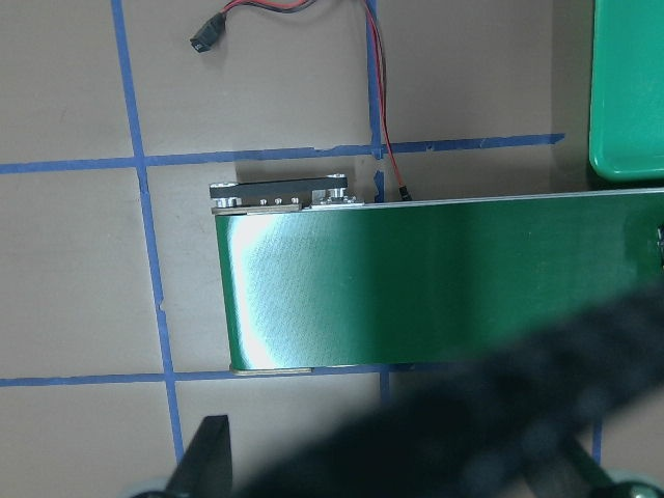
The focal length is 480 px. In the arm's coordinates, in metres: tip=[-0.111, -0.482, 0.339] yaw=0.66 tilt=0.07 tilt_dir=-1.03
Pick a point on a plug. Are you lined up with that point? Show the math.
Plug: pixel (213, 30)
Going straight down, the gripper lands at: (353, 257)
Error right in the image ≈ -0.125 m
Error up in the image ≈ 0.206 m
Image right, in the arm's axes = (cos(yaw), sin(yaw)) = (cos(0.66), sin(0.66)) = (0.790, 0.613)
Image up, in the arm's axes = (-sin(yaw), cos(yaw)) = (-0.613, 0.790)
Move = error right · image right + error up · image up = -0.125 · (0.790, 0.613) + 0.206 · (-0.613, 0.790) = (-0.225, 0.086) m
New position = tip + move = (-0.111, -0.482) + (-0.225, 0.086) = (-0.336, -0.396) m
Distance to move = √((-0.225)² + 0.086²) = 0.241 m
Lined up (within 0.02 m)? 0.241 ≥ 0.02, so no
